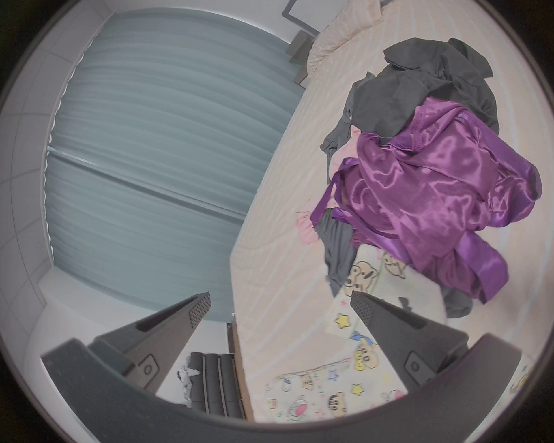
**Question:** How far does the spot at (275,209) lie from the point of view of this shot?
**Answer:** approx. 24.4in

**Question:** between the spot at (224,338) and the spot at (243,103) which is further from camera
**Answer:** the spot at (224,338)

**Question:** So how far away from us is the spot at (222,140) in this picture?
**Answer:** approx. 42.4in

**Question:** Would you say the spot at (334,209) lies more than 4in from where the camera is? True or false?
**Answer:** true

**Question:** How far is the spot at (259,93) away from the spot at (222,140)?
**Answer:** approx. 20.5in

